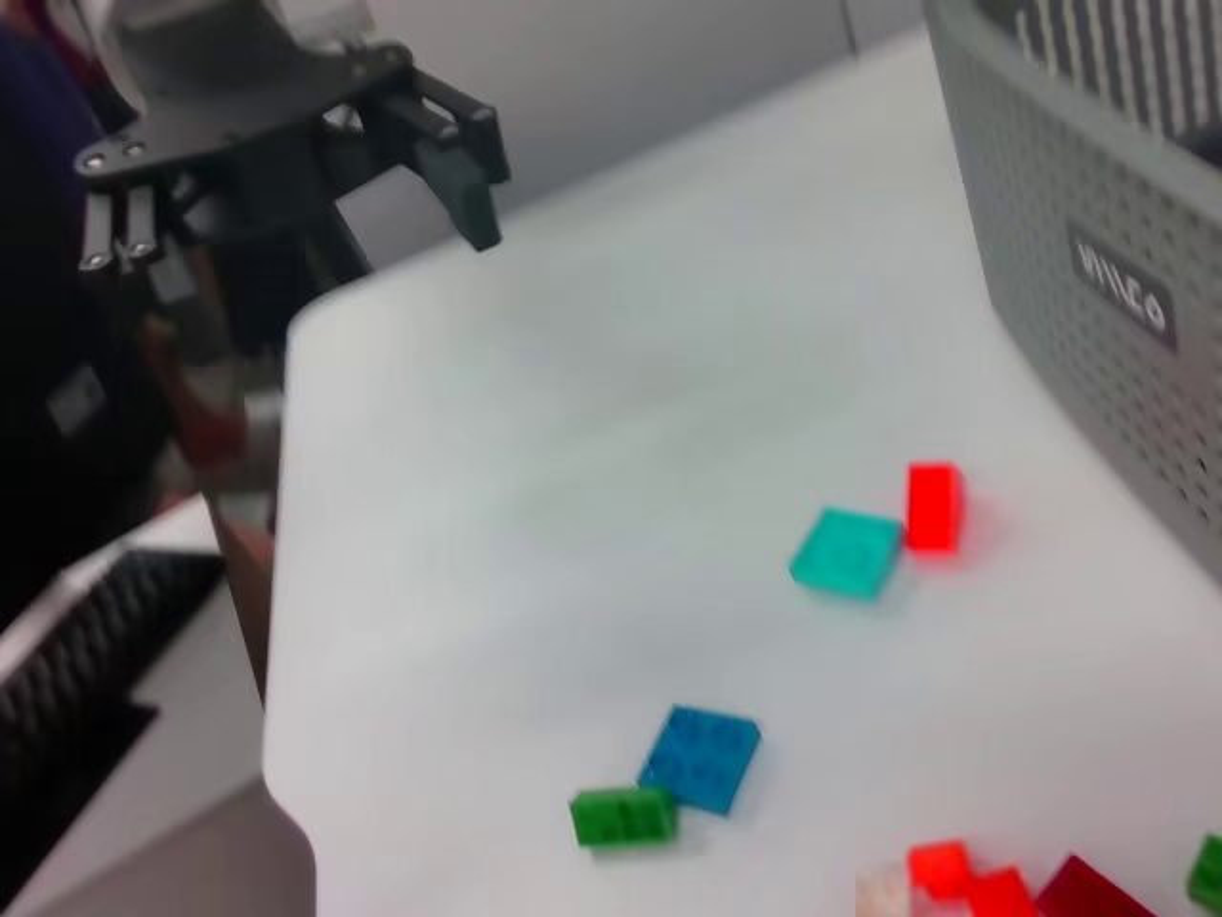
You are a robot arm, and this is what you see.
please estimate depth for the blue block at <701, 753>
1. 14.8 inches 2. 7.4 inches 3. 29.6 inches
1. 14.8 inches
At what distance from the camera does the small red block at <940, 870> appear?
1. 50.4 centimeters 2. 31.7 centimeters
2. 31.7 centimeters
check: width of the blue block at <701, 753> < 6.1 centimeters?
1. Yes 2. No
1. Yes
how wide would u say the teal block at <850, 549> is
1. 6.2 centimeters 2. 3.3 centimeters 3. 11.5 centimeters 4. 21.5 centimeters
2. 3.3 centimeters
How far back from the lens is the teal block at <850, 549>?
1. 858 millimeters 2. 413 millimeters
2. 413 millimeters
